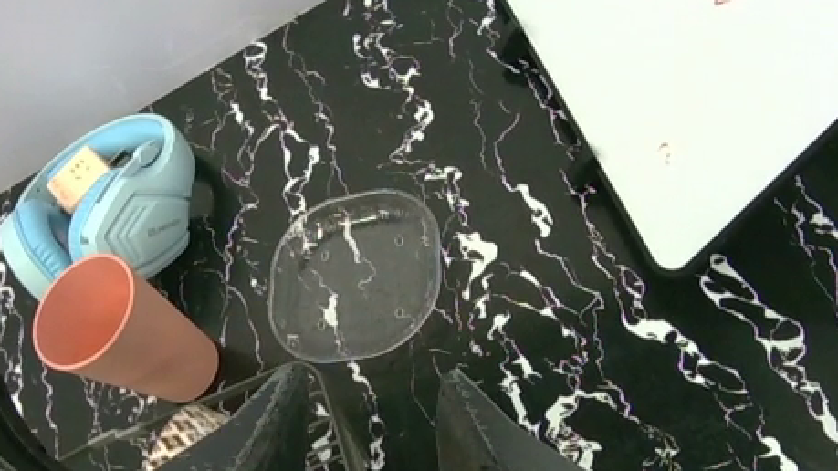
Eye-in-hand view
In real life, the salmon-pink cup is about 5.4 in long.
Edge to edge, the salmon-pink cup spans 3.1 in.
